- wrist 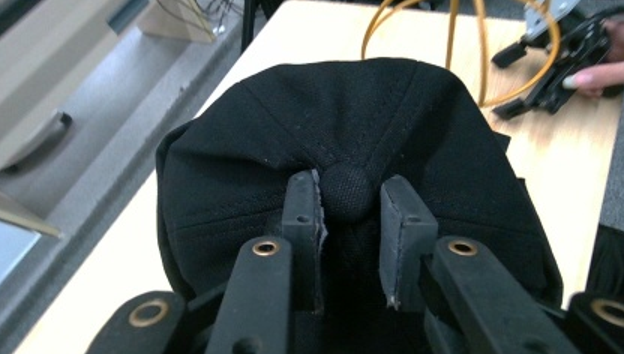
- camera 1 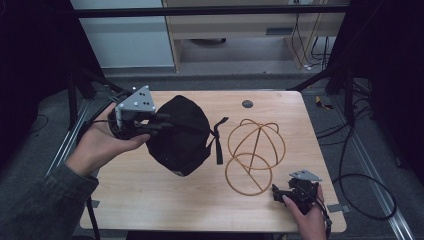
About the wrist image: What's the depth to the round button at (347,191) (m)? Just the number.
0.101
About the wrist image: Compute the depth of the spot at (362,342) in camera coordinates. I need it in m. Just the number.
0.101
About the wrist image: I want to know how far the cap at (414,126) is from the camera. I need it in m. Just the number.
0.119
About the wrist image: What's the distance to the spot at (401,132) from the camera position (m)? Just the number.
0.117
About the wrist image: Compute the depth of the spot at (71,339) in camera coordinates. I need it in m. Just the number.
0.443
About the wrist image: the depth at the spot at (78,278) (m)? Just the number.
0.488
